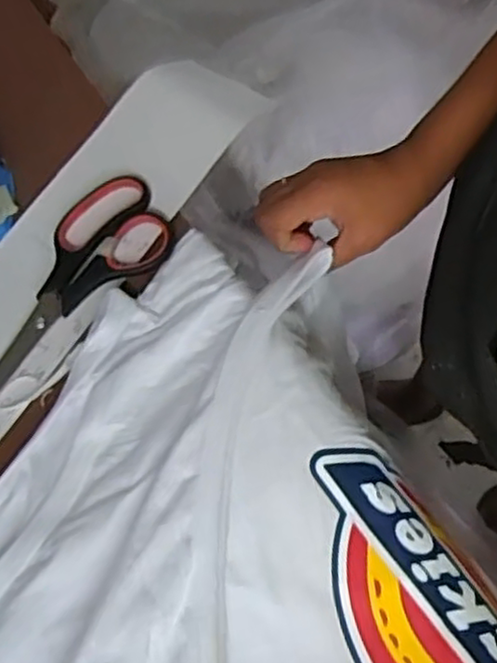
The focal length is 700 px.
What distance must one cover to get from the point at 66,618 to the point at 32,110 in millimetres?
356

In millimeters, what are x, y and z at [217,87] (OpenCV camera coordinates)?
(-21, -175, 504)

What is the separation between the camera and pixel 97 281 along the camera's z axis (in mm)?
454

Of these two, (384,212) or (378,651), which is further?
(384,212)

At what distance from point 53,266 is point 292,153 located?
470 mm

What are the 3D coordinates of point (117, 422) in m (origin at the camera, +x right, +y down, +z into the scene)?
(-0.075, 0.052, 0.419)

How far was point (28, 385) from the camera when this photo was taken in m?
0.444

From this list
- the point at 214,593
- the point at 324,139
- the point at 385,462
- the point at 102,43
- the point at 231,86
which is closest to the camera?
the point at 214,593

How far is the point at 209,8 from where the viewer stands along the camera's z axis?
105.0cm

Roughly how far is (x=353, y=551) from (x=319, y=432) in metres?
0.068

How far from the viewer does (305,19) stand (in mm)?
985

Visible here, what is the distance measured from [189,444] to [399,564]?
0.440 ft

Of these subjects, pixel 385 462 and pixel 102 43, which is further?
pixel 102 43

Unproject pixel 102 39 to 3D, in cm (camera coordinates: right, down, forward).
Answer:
(-20.1, -40.8, 99.1)

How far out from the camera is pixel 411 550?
0.395m

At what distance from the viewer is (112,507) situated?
0.397 metres

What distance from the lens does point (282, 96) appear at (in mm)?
891

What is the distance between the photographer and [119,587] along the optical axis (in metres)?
0.368

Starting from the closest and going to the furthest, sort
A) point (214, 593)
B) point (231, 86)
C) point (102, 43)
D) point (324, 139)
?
point (214, 593)
point (231, 86)
point (324, 139)
point (102, 43)

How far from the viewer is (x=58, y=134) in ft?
1.771

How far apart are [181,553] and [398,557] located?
11.9 centimetres

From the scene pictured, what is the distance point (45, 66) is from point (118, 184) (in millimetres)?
142

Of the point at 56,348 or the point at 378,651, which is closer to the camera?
the point at 378,651
